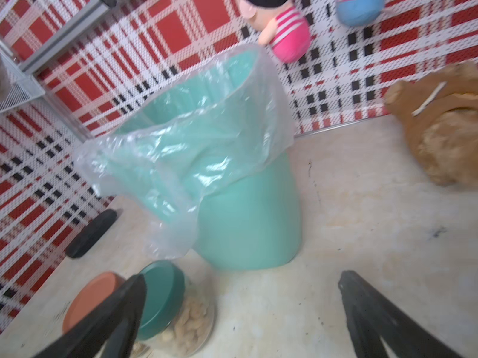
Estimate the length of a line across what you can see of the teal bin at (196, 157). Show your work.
Actual size ~ 33.7 cm
Opposite edges: (158, 92), (276, 265)
Apparent size = sqrt((276 - 158)**2 + (265 - 92)**2) = 209 px
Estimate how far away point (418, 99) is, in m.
0.324
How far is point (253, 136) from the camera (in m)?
0.187
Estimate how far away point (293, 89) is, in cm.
54.4
